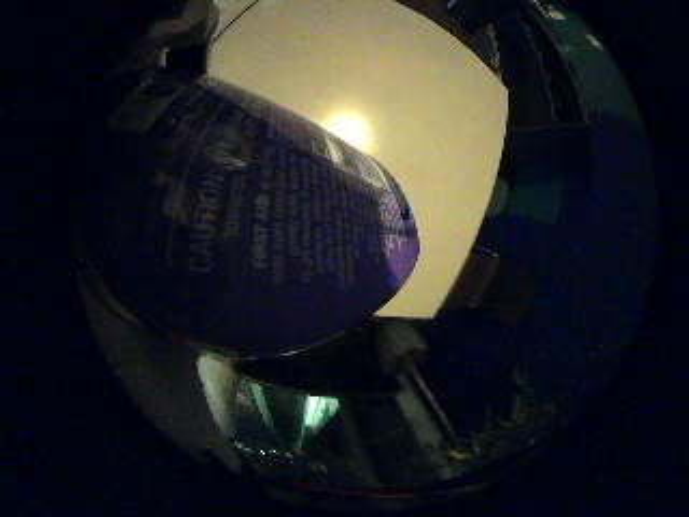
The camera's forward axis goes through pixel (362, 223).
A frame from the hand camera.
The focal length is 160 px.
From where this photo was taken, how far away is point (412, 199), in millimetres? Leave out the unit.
318
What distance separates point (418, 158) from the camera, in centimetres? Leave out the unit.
30.5
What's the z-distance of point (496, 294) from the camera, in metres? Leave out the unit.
1.014
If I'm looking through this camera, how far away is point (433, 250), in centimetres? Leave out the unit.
35.9
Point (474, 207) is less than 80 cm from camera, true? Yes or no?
yes
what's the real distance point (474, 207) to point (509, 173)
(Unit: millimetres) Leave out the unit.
1159
